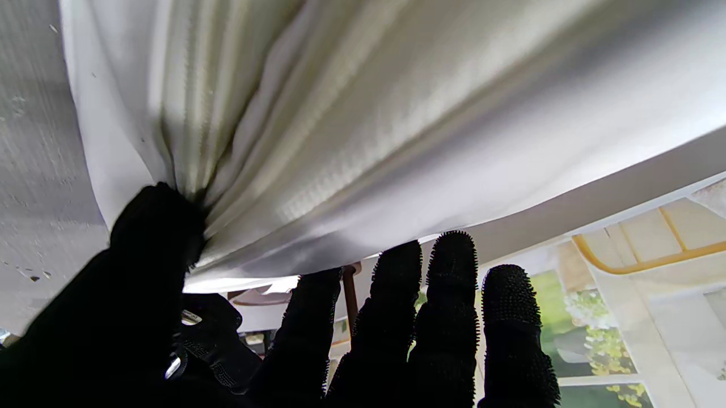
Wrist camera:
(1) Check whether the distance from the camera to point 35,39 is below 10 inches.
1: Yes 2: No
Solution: 1
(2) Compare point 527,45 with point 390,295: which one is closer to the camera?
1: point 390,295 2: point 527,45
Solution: 2
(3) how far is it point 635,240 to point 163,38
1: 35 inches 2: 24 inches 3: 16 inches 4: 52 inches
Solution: 2
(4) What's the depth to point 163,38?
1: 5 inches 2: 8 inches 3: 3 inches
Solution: 3
